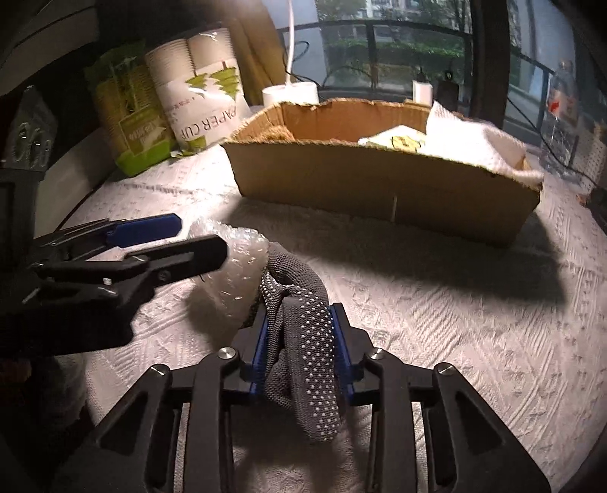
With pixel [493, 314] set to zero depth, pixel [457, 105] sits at 0.148m.
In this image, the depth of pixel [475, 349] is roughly 0.102m.
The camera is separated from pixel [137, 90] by 0.253m.
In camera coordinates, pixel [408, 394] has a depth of 0.056m.
